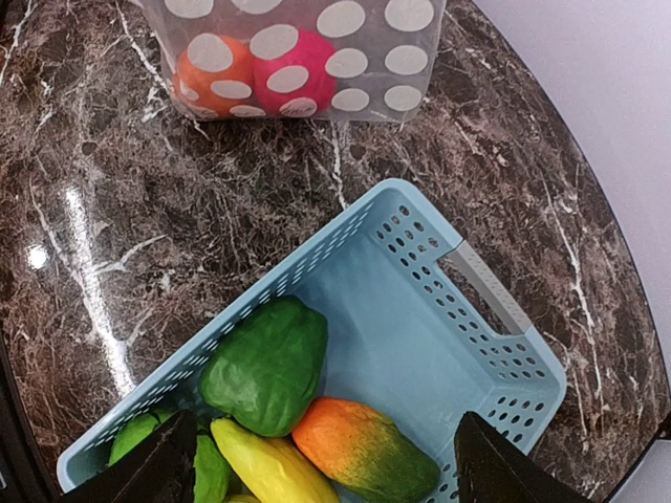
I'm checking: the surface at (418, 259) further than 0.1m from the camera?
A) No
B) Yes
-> B
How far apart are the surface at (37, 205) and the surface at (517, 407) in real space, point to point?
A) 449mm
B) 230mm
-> A
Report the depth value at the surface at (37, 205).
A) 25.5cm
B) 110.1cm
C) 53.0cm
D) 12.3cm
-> A
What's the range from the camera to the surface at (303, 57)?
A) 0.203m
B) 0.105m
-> A
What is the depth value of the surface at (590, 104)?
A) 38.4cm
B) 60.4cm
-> A
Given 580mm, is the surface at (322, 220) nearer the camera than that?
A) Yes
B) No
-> A
